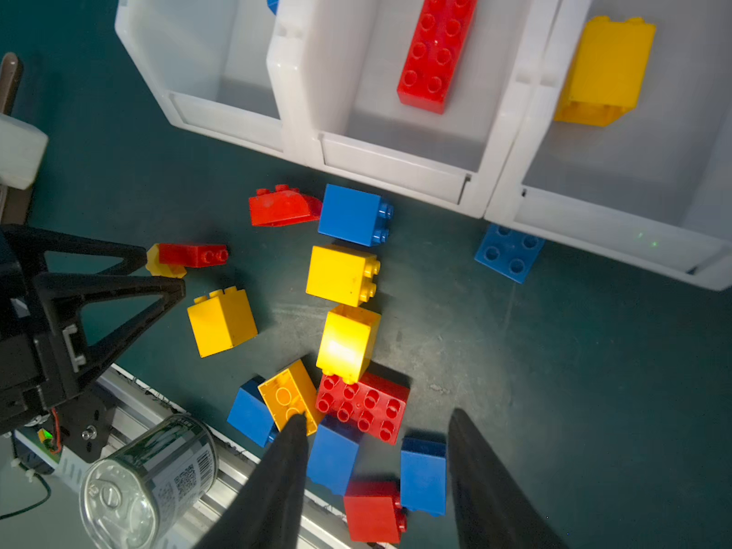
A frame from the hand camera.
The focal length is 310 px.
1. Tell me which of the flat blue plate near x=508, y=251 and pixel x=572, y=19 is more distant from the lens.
The flat blue plate near x=508, y=251.
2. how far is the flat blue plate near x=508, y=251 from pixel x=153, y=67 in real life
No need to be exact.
0.26 m.
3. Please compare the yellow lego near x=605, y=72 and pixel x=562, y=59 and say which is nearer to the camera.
Pixel x=562, y=59.
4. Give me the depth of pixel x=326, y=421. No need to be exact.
0.23 m.
